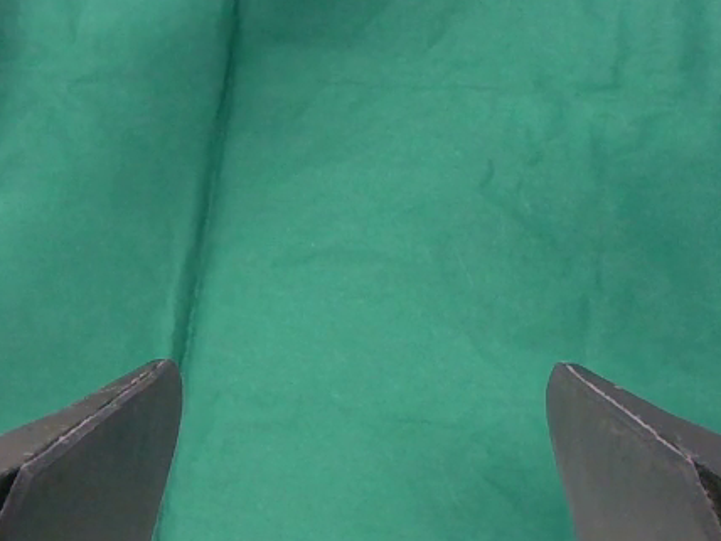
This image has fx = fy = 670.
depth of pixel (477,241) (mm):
351
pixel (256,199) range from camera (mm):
385
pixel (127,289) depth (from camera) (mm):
401
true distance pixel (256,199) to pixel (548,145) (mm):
164
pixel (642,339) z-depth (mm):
326
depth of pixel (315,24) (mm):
386
